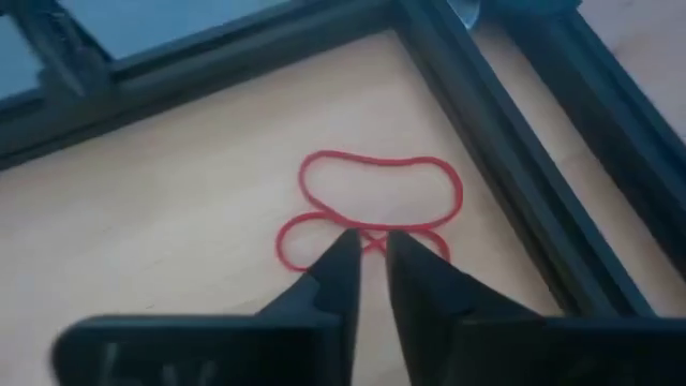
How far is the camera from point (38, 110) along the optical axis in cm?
14.2

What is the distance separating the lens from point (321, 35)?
170 mm

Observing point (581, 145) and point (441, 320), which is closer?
point (441, 320)

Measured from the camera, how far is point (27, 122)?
0.472 feet

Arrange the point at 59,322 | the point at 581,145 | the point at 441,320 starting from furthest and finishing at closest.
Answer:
1. the point at 581,145
2. the point at 59,322
3. the point at 441,320

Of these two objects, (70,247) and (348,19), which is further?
(348,19)

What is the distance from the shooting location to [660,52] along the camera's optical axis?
0.175 metres

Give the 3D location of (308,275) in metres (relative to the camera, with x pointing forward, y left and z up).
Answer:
(0.074, 0.008, -0.018)

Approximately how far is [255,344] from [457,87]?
145 mm

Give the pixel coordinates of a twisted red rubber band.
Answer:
(374, 193)

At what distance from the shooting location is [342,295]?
0.065 metres

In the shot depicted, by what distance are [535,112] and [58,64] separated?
0.681 feet

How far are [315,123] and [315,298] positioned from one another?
0.374 ft

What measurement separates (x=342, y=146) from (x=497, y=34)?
3.88 inches

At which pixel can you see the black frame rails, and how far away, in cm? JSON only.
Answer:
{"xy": [504, 128], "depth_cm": 14.3}

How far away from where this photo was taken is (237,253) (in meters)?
0.147

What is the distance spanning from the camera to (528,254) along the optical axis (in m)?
0.148

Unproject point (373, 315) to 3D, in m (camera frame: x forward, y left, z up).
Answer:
(0.140, -0.012, -0.050)

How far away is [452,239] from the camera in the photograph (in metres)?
0.150
